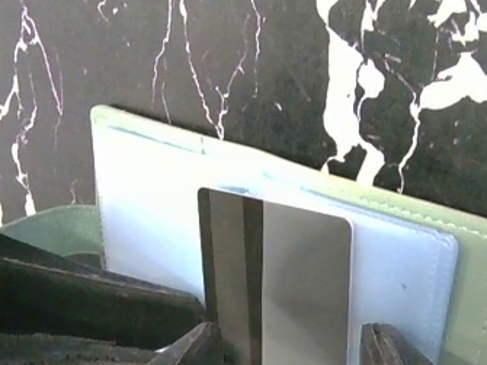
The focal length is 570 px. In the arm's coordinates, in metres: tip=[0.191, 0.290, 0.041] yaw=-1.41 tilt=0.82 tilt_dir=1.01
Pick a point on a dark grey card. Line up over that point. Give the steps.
Dark grey card: pixel (276, 259)
Going straight down, the gripper lands at: (334, 307)
Gap right in the picture: about -0.021 m
Gap up in the picture: about 0.009 m
Picture right, in the arm's axes = (cos(yaw), sin(yaw)) = (cos(-1.41), sin(-1.41)) = (0.160, -0.987)
Picture up, in the arm's axes = (-sin(yaw), cos(yaw)) = (0.987, 0.160)
Move = gap right * picture right + gap up * picture up = -0.021 * (0.160, -0.987) + 0.009 * (0.987, 0.160) = (0.006, 0.022) m
New position = tip + move = (0.191, 0.290) + (0.006, 0.022) = (0.197, 0.312) m
Length of the move = sqrt(0.006^2 + 0.022^2) = 0.023 m
Lined up to begin with (within 0.02 m)? 0.023 >= 0.02, so no
